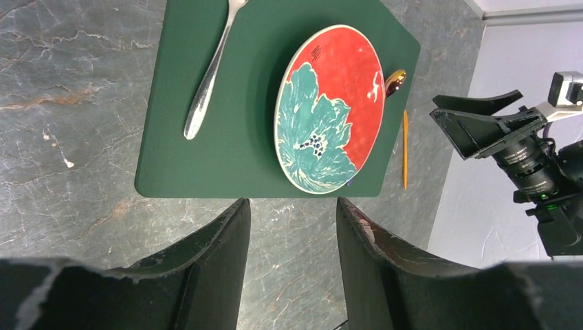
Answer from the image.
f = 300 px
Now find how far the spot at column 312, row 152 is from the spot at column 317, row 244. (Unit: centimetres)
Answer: Around 17.4cm.
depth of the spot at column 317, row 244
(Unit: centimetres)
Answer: Around 48.9cm.
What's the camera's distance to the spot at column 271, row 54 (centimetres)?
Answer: Around 32.6cm.
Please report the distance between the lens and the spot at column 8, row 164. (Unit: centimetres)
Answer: Around 20.3cm.
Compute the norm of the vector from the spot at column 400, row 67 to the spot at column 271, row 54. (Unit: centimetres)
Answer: Around 28.9cm.
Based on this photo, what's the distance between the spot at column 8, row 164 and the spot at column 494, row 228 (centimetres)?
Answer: Around 97.3cm.
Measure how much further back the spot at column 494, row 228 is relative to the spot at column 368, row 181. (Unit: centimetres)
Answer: Around 26.2cm.
